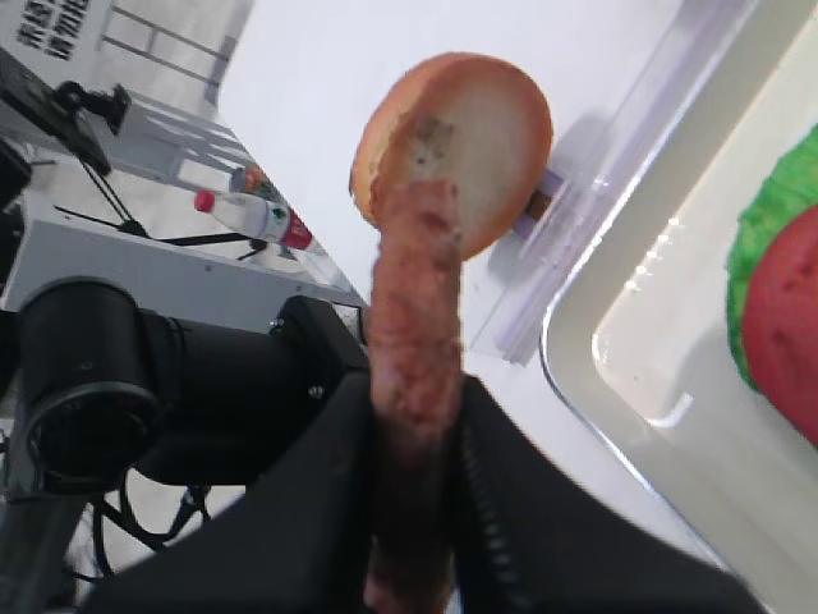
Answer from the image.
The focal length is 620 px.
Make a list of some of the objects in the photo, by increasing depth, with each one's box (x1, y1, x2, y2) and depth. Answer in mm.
red tomato: [741, 206, 818, 444]; 194 mm
green lettuce: [726, 124, 818, 390]; 209 mm
white tray: [543, 13, 818, 613]; 258 mm
bread bun: [350, 52, 553, 260]; 267 mm
clear plastic container: [467, 0, 759, 362]; 285 mm

